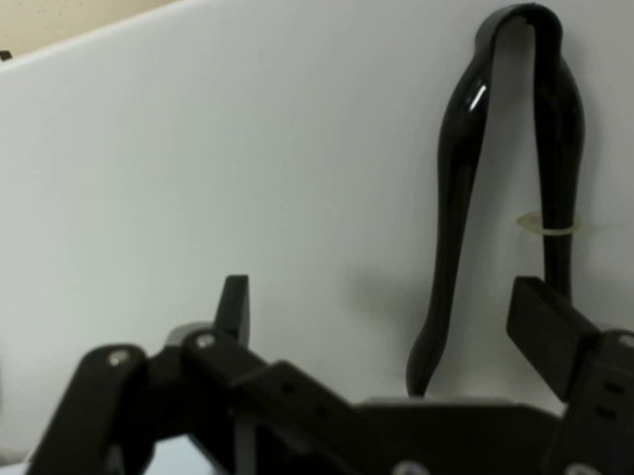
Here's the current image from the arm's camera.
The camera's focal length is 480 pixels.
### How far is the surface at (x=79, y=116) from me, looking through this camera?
0.170 meters

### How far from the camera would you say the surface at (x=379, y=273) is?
0.204 meters

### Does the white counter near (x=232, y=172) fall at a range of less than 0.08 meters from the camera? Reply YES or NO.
NO

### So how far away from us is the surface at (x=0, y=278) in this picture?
0.199 meters

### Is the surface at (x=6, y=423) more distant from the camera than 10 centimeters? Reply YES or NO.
YES

